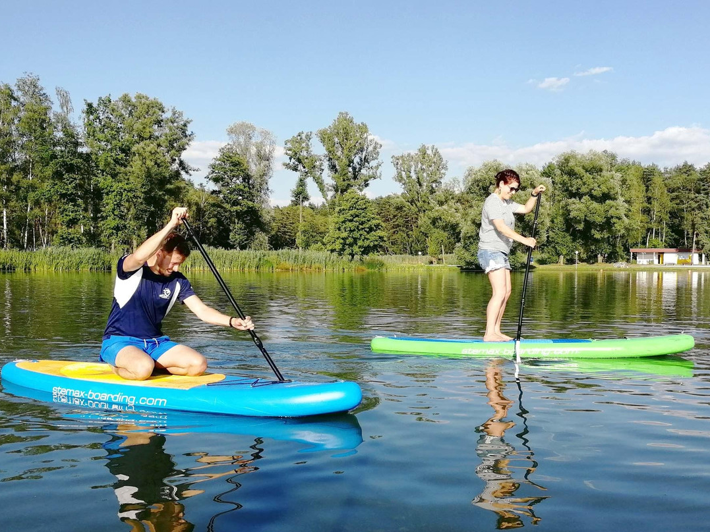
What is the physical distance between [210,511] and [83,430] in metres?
2.25

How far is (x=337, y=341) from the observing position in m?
10.4

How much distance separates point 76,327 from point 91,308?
13.0 ft

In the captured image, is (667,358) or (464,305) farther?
(464,305)

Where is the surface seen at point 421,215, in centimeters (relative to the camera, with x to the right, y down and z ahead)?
(782, -592, 7500)

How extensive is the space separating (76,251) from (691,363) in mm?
36344

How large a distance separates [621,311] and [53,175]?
148ft

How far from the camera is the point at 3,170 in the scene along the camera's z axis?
47.3 m

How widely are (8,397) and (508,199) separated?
6.78 m

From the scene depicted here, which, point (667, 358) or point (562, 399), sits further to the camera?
point (667, 358)

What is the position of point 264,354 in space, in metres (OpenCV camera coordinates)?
(-0.94, 0.92, 6.66)

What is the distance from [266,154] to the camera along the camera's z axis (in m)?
67.1

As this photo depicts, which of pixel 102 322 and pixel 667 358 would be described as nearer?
pixel 667 358

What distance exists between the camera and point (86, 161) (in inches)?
2010

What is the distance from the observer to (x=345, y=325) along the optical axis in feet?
42.2

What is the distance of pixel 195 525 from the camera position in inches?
133

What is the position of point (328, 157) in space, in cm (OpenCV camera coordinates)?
(-272, -1126, 6594)

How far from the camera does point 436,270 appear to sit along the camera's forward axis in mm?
54434

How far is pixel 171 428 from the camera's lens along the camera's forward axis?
5.32 metres

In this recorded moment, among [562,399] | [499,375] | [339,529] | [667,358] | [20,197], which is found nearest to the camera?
[339,529]

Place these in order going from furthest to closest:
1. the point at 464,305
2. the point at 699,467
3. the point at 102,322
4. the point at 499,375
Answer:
1. the point at 464,305
2. the point at 102,322
3. the point at 499,375
4. the point at 699,467

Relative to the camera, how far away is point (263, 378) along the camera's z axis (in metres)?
6.55

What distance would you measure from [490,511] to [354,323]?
9788 millimetres
